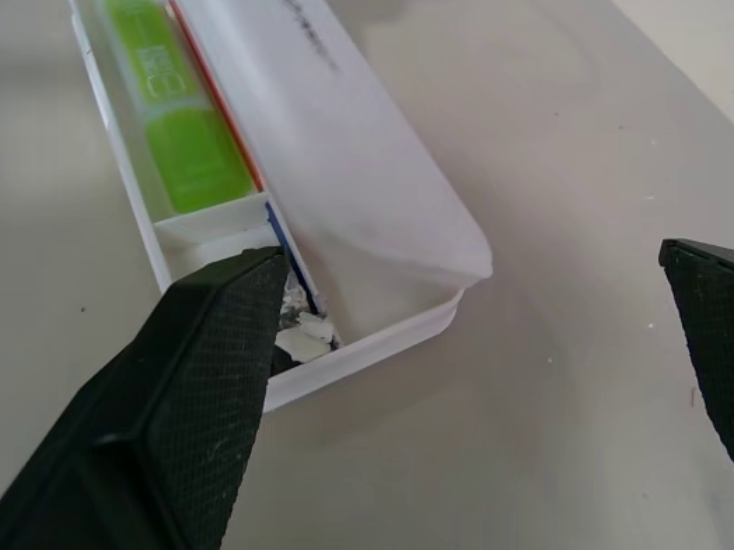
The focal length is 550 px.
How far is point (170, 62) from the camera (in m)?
0.207
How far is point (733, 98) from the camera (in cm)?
29.2
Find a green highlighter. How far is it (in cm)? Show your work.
Pixel: (195, 153)
Endpoints: (137, 111), (201, 85)
Span in the image = √((201 - 137)² + (111 - 85)²) = 69 px
Physical span ≈ 2.4 cm
Distance = focal length × physical span / span in the image = 550 × 2.4 / 69 = 19.1 cm
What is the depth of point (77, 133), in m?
0.198
